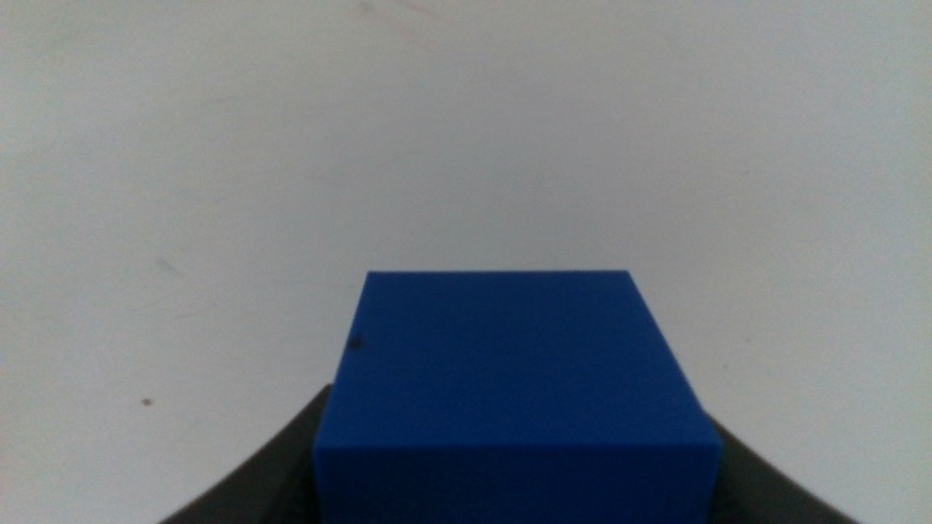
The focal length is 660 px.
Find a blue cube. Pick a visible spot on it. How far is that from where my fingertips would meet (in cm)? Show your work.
Where the fingertips would meet: pixel (502, 436), depth ≈ 11.9 cm
Blue cube: pixel (513, 414), depth ≈ 9.7 cm
Ahead = object depth - fingertip depth = 9.7 - 11.9 = -2.2 cm
Right of the fingertips ≈ 0.0 cm
Down from the fingertips ≈ -0.9 cm
Total distance = √(ahead² + right² + down²) = √((-2.2)² + 0.0² + (-0.9)²) = 2.4 cm
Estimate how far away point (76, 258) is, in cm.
26.9
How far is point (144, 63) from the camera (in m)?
0.260
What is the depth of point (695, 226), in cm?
25.7
